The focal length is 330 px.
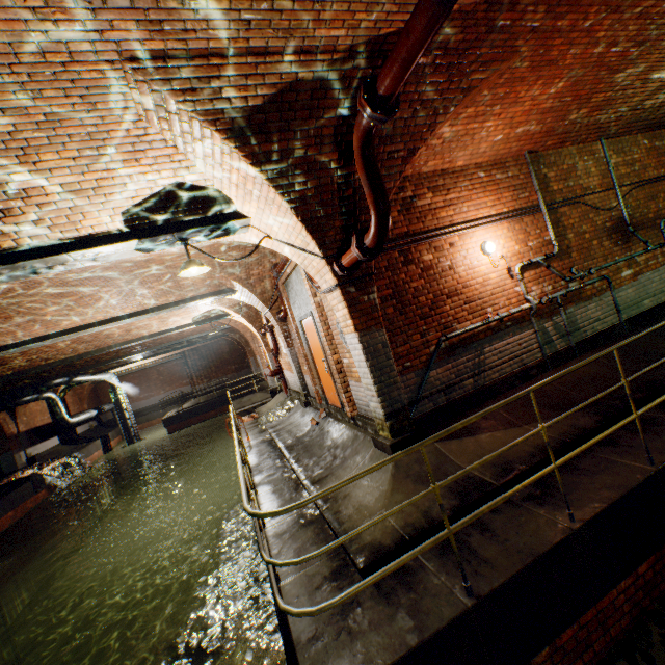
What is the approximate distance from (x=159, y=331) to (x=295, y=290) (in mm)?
8409

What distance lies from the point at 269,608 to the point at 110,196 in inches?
441

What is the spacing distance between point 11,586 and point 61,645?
11.6ft

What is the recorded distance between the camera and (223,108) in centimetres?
304

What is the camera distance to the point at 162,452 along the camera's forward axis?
3291 centimetres

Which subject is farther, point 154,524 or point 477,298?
point 154,524

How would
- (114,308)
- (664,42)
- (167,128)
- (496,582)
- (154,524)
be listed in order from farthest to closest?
(154,524) > (114,308) > (664,42) > (167,128) > (496,582)

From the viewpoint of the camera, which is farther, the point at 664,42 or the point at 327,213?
the point at 664,42

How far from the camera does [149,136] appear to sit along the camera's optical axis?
3.19 metres

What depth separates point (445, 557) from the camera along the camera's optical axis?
10.5ft

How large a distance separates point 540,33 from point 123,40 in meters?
4.15

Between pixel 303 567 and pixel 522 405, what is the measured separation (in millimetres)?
3977

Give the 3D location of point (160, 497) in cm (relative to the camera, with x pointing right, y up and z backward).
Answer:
(-1189, -1138, -2298)

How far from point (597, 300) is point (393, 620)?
6.97m

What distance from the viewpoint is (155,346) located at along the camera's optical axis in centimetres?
1770

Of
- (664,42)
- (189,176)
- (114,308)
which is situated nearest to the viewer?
(189,176)

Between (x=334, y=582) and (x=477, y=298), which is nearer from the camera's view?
(x=334, y=582)

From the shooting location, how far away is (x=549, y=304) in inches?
248

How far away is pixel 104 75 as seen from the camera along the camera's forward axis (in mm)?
2506

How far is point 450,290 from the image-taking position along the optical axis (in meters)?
5.63

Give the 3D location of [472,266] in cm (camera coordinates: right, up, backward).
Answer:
(244, 115, -582)

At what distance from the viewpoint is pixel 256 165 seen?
3604 millimetres

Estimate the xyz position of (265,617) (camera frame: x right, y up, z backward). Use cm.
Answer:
(-190, -807, -941)
